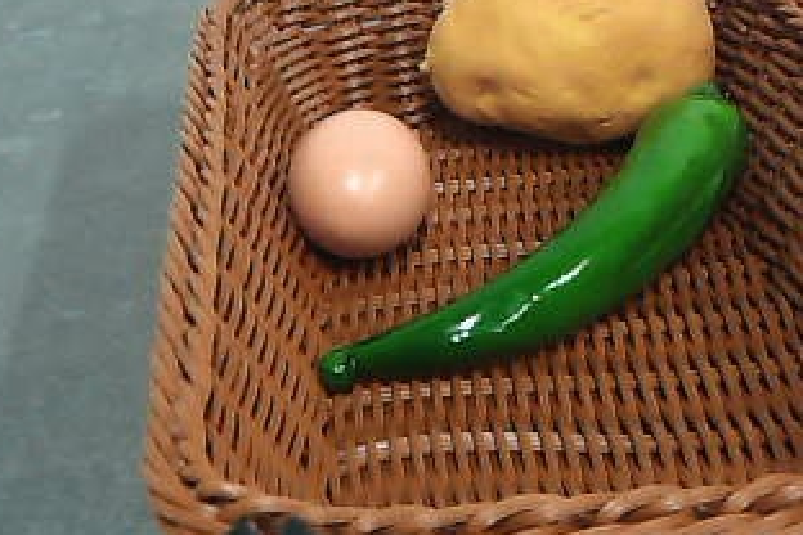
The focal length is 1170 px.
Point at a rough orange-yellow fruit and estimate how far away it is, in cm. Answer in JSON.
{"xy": [562, 42], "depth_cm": 36.8}
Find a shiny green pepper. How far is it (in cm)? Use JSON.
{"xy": [652, 209], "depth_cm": 32.6}
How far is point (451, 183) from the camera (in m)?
0.396
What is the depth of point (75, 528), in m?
0.293
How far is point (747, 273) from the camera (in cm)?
33.6
